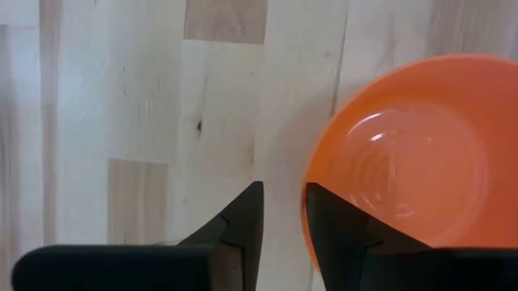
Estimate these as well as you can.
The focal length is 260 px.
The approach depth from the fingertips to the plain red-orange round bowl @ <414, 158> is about 1.1 in.
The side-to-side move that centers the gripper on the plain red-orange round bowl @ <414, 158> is 2.7 in right.
